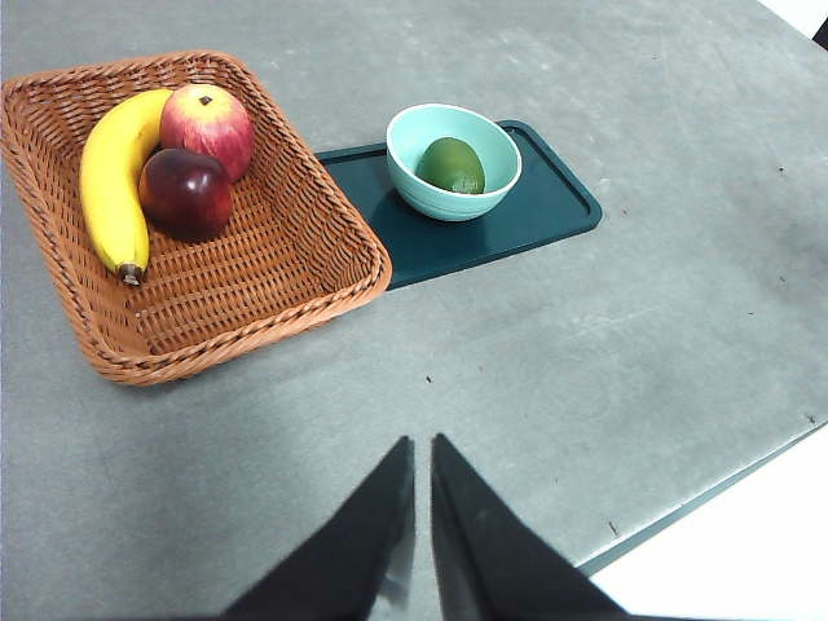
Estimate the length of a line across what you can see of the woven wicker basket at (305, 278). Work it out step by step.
Real size ≈ 19.3 cm
Edges: (41, 250), (306, 146)
Size in the image = √((306 - 41)² + (250 - 146)²) = 285 px
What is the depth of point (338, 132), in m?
0.573
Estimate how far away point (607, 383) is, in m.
0.462
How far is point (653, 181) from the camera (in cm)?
63.7
